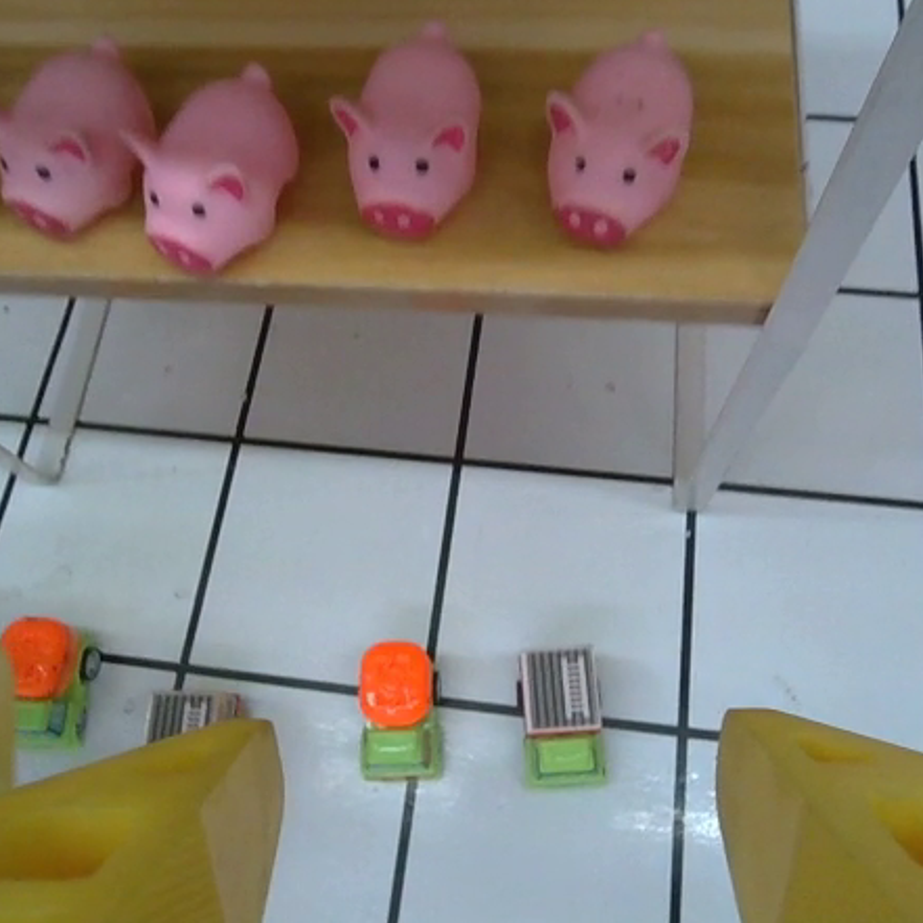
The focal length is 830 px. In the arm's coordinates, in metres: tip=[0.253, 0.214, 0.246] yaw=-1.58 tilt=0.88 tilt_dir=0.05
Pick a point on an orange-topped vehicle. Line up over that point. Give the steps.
Orange-topped vehicle: pixel (53, 656)
Spot straight below the gripper: (541, 797)
Offset right in the image ≈ -0.179 m
Offset up in the image ≈ 0.050 m
Image right, in the arm's axes = (cos(yaw), sin(yaw)) = (cos(-1.58), sin(-1.58)) = (-0.009, -1.000)
Image up, in the arm's axes = (-sin(yaw), cos(yaw)) = (1.000, -0.009)
Move = offset right × image right + offset up × image up = -0.179 × (-0.009, -1.000) + 0.050 × (1.000, -0.009) = (0.052, 0.179) m
New position = tip + move = (0.253, 0.214) + (0.052, 0.179) = (0.305, 0.393) m
Distance to move = √(0.052² + 0.179²) = 0.186 m
Lined up before moving (within 0.02 m)? 0.186 ≥ 0.02, so no
